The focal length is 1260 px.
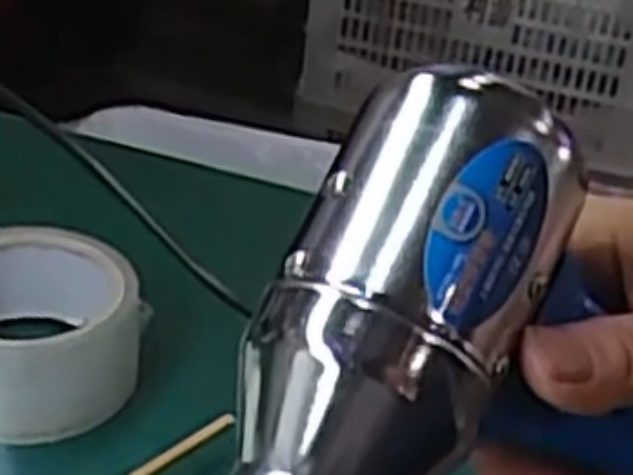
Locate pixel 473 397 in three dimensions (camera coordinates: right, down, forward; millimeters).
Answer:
(33, 34, 267)

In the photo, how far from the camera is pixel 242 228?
2.078 ft

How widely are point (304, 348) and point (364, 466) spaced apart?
1.08 inches

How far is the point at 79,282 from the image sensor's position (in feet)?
1.845

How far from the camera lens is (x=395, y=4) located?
1.882 meters

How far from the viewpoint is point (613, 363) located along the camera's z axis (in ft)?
0.921

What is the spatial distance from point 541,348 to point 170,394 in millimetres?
279

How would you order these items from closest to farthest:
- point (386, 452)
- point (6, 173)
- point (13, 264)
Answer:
point (386, 452) → point (13, 264) → point (6, 173)

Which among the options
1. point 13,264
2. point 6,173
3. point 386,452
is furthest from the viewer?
point 6,173

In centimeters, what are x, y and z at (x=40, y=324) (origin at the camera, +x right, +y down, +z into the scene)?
(-12.7, 4.0, 57.4)

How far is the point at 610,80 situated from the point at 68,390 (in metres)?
1.452

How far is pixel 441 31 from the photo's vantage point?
1.911 m

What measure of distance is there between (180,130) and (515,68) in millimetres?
891

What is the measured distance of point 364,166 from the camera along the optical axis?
27.5cm

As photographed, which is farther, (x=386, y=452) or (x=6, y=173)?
(x=6, y=173)

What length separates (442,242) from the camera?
262 millimetres

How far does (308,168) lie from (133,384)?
1.888 feet

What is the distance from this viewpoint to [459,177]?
0.871ft

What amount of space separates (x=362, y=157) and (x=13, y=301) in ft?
1.060

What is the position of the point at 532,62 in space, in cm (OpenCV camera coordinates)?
(31.3, -25.3, 186.7)

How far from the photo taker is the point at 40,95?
2.827 metres
